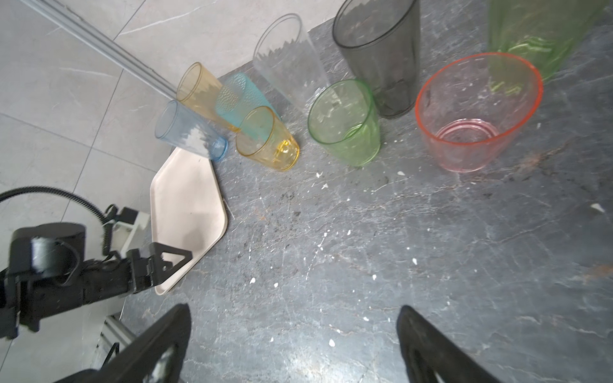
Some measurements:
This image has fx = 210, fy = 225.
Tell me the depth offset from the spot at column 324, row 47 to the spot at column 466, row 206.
That's about -210mm.

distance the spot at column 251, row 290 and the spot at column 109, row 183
Just about 606mm.

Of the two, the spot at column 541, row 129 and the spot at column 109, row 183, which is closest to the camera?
That's the spot at column 541, row 129.

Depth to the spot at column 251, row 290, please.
It's roughly 369mm from the lens.

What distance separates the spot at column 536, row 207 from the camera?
Roughly 207mm.

